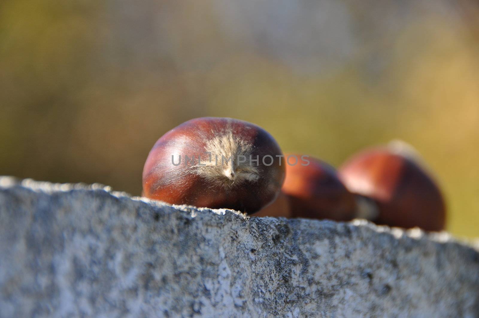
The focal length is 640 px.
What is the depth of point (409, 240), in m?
0.170
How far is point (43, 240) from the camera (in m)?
0.116
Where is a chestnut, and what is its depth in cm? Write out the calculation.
Position in the image: (214, 165)
Edge pixels: (143, 167), (283, 165)
Apparent size = √((283 - 143)² + (167 - 165)²) = 140 px
Real size ≈ 3.0 cm
Distance from the camera = focal length × real size / apparent size = 640 × 3.0 / 140 = 13.7 cm
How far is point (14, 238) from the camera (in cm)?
11.4
